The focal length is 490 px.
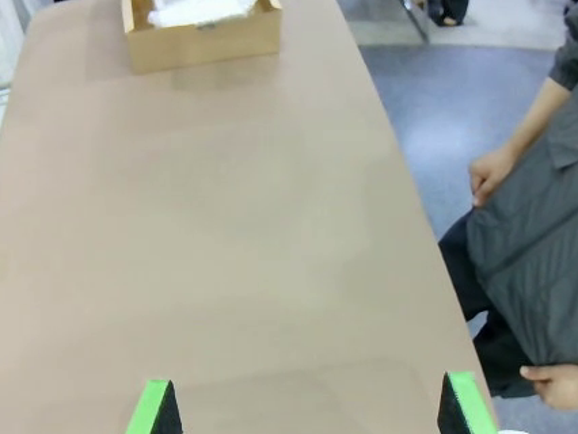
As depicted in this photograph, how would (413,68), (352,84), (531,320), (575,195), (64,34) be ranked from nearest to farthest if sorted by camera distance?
1. (575,195)
2. (531,320)
3. (352,84)
4. (64,34)
5. (413,68)

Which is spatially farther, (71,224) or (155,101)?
(155,101)

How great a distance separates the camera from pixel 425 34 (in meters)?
2.30

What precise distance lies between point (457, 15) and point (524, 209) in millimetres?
2092

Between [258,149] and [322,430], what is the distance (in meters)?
0.38

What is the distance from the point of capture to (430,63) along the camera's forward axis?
7.176 feet

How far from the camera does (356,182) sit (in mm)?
659

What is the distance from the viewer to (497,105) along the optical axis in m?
2.08

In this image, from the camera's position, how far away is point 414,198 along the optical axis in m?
0.65

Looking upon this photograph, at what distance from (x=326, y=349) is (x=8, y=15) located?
202.8cm

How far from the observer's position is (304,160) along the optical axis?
2.209 feet

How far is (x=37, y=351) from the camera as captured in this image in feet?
1.66

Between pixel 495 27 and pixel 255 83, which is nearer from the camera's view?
pixel 255 83

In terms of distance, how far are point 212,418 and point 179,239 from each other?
0.22 metres

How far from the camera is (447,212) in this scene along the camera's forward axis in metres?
1.74

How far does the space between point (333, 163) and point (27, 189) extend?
0.43 meters

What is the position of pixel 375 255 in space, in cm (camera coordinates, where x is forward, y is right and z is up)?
(60.0, 10.6, -4.7)

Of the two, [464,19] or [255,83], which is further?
[464,19]

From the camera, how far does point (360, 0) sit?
2.41m

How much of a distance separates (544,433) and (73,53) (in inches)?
64.35

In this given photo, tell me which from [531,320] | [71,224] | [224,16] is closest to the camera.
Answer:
[71,224]

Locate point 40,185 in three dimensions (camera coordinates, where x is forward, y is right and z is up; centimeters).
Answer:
(63.2, -34.7, 4.8)

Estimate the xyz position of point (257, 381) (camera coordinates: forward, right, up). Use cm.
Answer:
(50.8, -3.5, -17.5)
